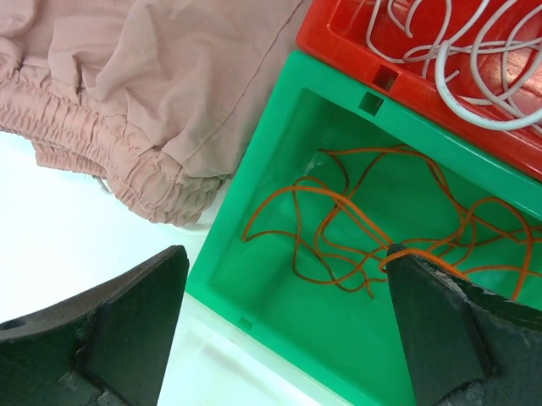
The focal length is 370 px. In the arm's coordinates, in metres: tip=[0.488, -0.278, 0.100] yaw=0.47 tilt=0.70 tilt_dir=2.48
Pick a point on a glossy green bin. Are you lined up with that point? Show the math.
Glossy green bin: at (329, 327)
Going straight down, the gripper lands at: (329, 206)
Error right in the picture ≈ 0.013 m
Error up in the picture ≈ -0.047 m
Picture right, in the arm's axes = (cos(yaw), sin(yaw)) = (cos(0.47), sin(0.47)) = (0.892, 0.453)
Picture up, in the arm's axes = (-sin(yaw), cos(yaw)) = (-0.453, 0.892)
Move = error right × picture right + error up × picture up = 0.013 × (0.892, 0.453) + (-0.047) × (-0.453, 0.892) = (0.033, -0.036) m
Target = tip + move = (0.488, -0.278) + (0.033, -0.036) = (0.521, -0.314) m
Length of the move = √(0.033² + (-0.036)²) = 0.049 m
Lined up (within 0.02 m)? 0.049 ≥ 0.02, so no
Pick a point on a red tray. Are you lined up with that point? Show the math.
Red tray: at (331, 37)
Going straight down, the gripper lands at: (329, 206)
Error right in the picture ≈ 0.016 m
Error up in the picture ≈ 0.080 m
Picture right, in the arm's axes = (cos(yaw), sin(yaw)) = (cos(0.47), sin(0.47)) = (0.892, 0.453)
Picture up, in the arm's axes = (-sin(yaw), cos(yaw)) = (-0.453, 0.892)
Move = error right × picture right + error up × picture up = 0.016 × (0.892, 0.453) + 0.080 × (-0.453, 0.892) = (-0.022, 0.079) m
Target = tip + move = (0.488, -0.278) + (-0.022, 0.079) = (0.466, -0.199) m
Length of the move = √((-0.022)² + 0.079²) = 0.082 m
Lined up (within 0.02 m)? 0.082 ≥ 0.02, so no
